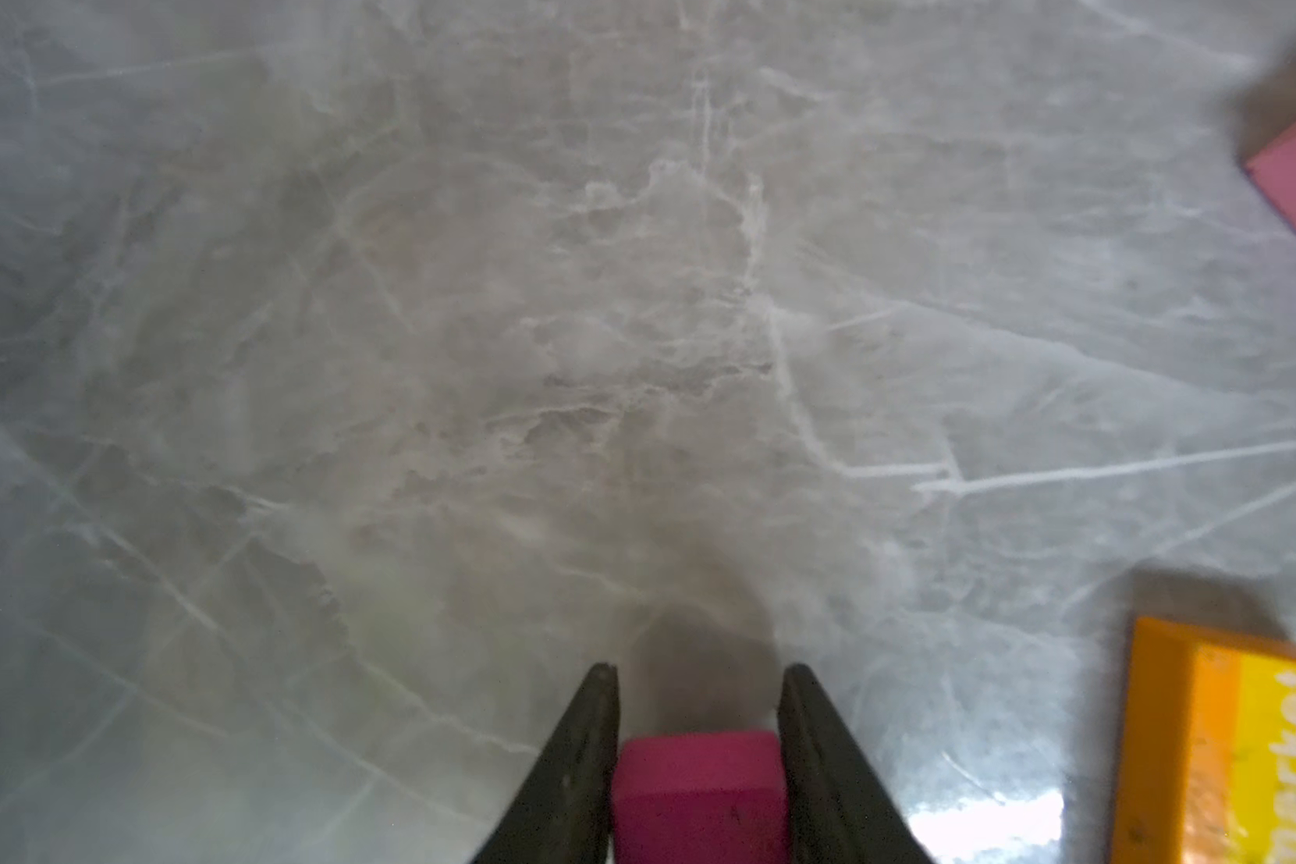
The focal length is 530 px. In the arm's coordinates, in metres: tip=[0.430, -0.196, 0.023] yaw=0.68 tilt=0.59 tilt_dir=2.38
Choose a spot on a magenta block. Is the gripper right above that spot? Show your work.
Magenta block: pixel (700, 791)
Spot straight below the gripper: (699, 681)
Gap right in the image ≈ 0.002 m
Gap up in the image ≈ -0.008 m
Image right, in the arm's axes = (cos(yaw), sin(yaw)) = (cos(0.68), sin(0.68)) = (0.778, 0.629)
Image up, in the arm's axes = (-sin(yaw), cos(yaw)) = (-0.629, 0.778)
Move = gap right * image right + gap up * image up = 0.002 * (0.778, 0.629) + (-0.008) * (-0.629, 0.778) = (0.007, -0.005) m
Target = tip + move = (0.430, -0.196) + (0.007, -0.005) = (0.437, -0.201) m
Distance to move = sqrt(0.007^2 + (-0.005)^2) = 0.009 m
Lined up (within 0.02 m)? 0.009 < 0.02, so yes
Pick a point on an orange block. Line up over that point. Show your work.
Orange block: pixel (1247, 759)
Spot straight below the gripper: (699, 681)
Gap right in the image ≈ 0.089 m
Gap up in the image ≈ -0.004 m
Image right, in the arm's axes = (cos(yaw), sin(yaw)) = (cos(0.68), sin(0.68)) = (0.778, 0.629)
Image up, in the arm's axes = (-sin(yaw), cos(yaw)) = (-0.629, 0.778)
Move = gap right * image right + gap up * image up = 0.089 * (0.778, 0.629) + (-0.004) * (-0.629, 0.778) = (0.072, 0.053) m
Target = tip + move = (0.430, -0.196) + (0.072, 0.053) = (0.502, -0.143) m
Distance to move = sqrt(0.072^2 + 0.053^2) = 0.089 m
Lined up already (within 0.02 m)? 0.089 >= 0.02, so no
